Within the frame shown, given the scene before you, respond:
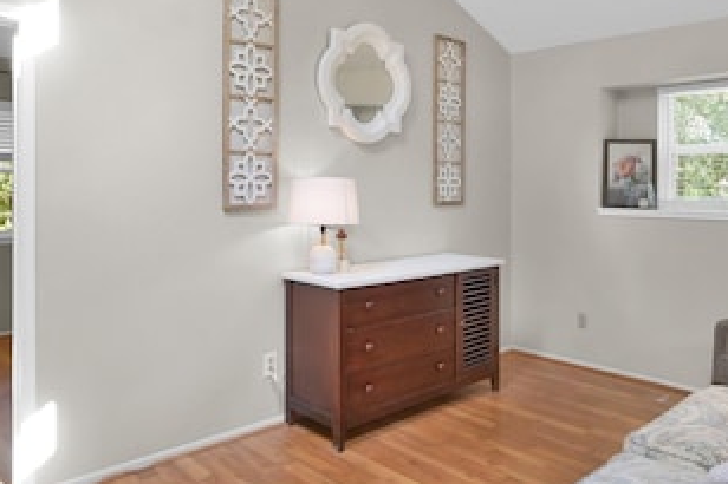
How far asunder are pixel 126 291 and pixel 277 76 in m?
1.32

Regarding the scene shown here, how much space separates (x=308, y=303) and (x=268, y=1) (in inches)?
62.4

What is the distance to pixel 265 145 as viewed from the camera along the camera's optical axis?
10.6 feet

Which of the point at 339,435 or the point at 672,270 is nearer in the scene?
the point at 339,435

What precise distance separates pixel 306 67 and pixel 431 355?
172 cm

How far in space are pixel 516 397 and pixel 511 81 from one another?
2320 millimetres

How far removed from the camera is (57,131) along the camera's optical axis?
2570 millimetres

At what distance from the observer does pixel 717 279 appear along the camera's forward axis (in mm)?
3758

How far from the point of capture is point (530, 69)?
4547mm

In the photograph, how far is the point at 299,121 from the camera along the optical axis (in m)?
3.38

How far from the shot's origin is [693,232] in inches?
150

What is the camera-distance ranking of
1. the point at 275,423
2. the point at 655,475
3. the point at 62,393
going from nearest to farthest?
the point at 655,475 < the point at 62,393 < the point at 275,423

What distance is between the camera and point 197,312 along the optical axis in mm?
3054

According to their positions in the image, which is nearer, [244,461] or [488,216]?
[244,461]

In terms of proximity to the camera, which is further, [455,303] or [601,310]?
[601,310]

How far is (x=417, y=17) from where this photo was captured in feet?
13.1

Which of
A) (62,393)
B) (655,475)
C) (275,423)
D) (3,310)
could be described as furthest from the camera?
(3,310)

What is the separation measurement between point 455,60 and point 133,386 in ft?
9.37

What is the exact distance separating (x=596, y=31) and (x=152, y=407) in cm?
349

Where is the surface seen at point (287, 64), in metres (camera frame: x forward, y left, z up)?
(3.31, 0.41, 0.96)

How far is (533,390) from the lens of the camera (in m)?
3.94

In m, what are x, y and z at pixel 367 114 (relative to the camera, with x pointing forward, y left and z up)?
(3.72, -0.02, 0.78)

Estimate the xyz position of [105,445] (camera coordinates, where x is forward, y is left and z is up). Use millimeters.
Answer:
(2811, 1119, -867)
